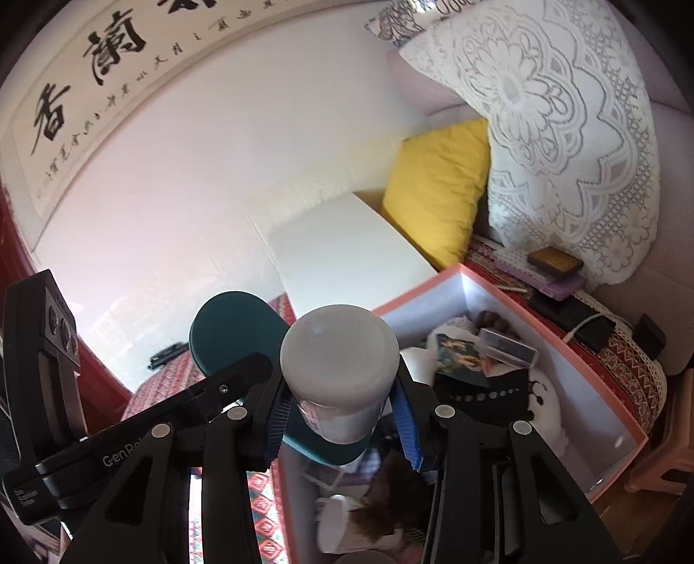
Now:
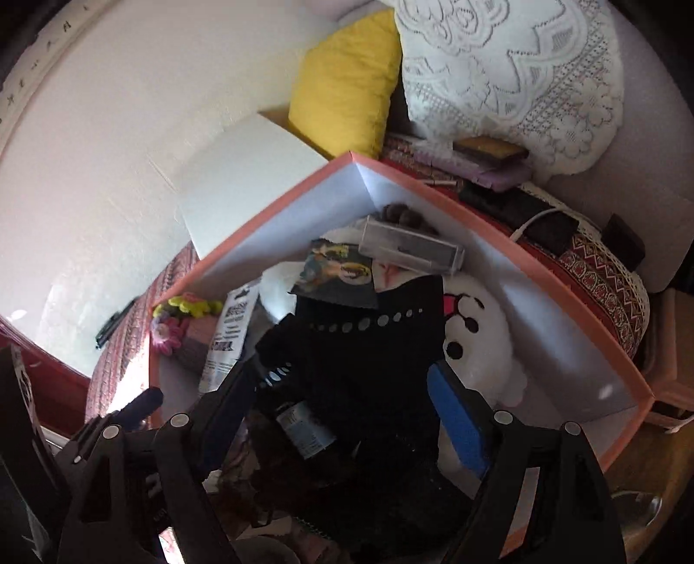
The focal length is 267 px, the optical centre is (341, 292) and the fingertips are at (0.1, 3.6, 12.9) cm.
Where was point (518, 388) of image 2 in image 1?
[562, 445]
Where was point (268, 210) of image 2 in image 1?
[393, 303]
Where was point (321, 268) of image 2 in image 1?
[453, 358]
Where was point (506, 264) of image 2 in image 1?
[563, 361]
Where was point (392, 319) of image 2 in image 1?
[499, 394]
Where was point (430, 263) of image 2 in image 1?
[520, 360]
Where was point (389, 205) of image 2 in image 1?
[486, 312]
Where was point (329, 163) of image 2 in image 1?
[440, 271]
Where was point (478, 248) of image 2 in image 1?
[544, 348]
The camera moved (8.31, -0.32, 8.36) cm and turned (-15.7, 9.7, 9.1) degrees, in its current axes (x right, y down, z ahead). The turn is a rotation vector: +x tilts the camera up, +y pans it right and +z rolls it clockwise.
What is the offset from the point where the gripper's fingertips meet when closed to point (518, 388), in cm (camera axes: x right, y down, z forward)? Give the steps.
In image 1: (562, 445)
Lens distortion: too large to triangulate
Depth: about 17.7 cm
Right of the camera: about 14.8 cm
Down from the camera: about 8.0 cm
From the fingertips = (right, down, depth) - fingertips = (14.8, 8.0, 17.7) - (0.1, 3.6, 12.9) = (14.7, 4.4, 4.8) cm
Between the fingers? no
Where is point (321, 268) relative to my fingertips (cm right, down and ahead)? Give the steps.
In image 1: (453, 358)
Lens distortion: too large to triangulate
Depth: about 18.4 cm
Right of the camera = (x - centre x) * depth / focal length = (321 - 341) * 18.4 / 267 = -1.4 cm
Down from the camera = (y - centre y) * depth / focal length = (268 - 292) * 18.4 / 267 = -1.7 cm
From the fingertips = (right, down, depth) - fingertips = (-1.4, -1.7, 18.4) - (0.1, 3.6, 12.9) = (-1.5, -5.3, 5.5) cm
Between the fingers? no
